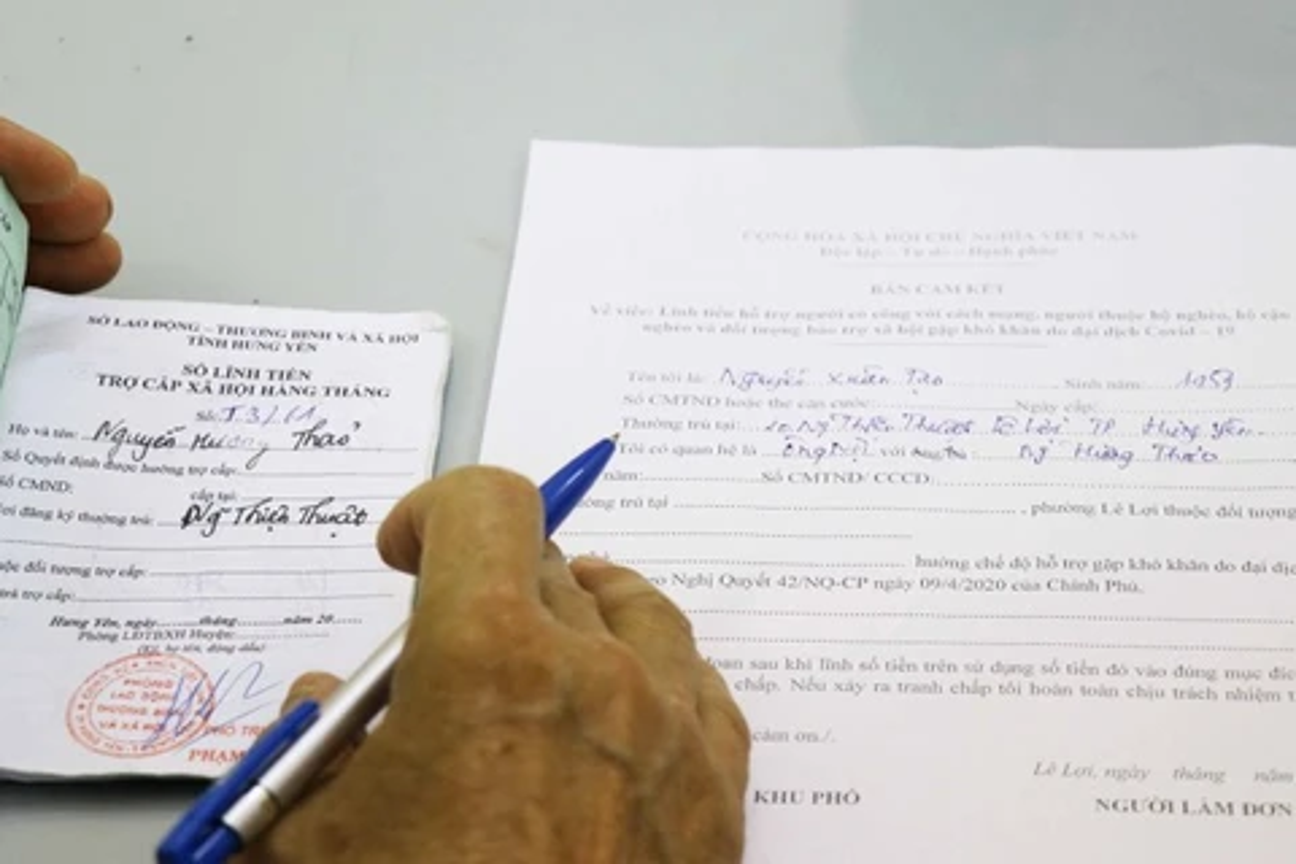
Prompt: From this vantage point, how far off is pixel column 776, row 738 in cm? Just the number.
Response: 47.2

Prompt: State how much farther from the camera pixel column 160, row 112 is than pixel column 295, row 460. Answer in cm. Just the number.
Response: 10.4

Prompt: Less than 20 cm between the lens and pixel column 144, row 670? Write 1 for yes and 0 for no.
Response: 0

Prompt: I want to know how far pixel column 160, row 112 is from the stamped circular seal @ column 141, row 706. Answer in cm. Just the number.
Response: 22.2

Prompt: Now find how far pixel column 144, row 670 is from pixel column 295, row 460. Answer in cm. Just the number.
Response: 7.0

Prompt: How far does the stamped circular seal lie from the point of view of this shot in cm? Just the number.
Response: 48.1

